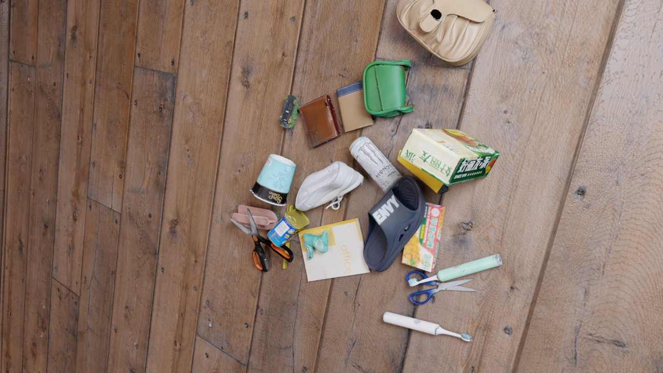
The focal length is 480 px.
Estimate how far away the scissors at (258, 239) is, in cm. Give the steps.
Opposite edges: (231, 218), (260, 270)
Actual size across the view ~ 17.1 cm
Size in pixels = sqrt((260 - 231)**2 + (270 - 218)**2) = 60 px
Distance = focal length * actual size / size in pixels = 480 * 17.1 / 60 = 136.8 cm
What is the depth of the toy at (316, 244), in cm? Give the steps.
Opposite edges: (306, 233), (310, 259)
Actual size across the view ~ 7.1 cm
Size in pixels = sqrt((310 - 306)**2 + (259 - 233)**2) = 26 px
Distance = focal length * actual size / size in pixels = 480 * 7.1 / 26 = 131.1 cm
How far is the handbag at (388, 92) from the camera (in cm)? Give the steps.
Opposite edges: (387, 61), (387, 118)
Actual size across the view ~ 13.5 cm
Size in pixels = 118 - 61 = 57 px
Distance = focal length * actual size / size in pixels = 480 * 13.5 / 57 = 113.7 cm
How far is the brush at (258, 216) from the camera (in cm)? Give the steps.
Opposite edges: (232, 213), (277, 222)
Actual size across the view ~ 13.3 cm
Size in pixels = sqrt((277 - 232)**2 + (222 - 213)**2) = 46 px
Distance = focal length * actual size / size in pixels = 480 * 13.3 / 46 = 138.8 cm
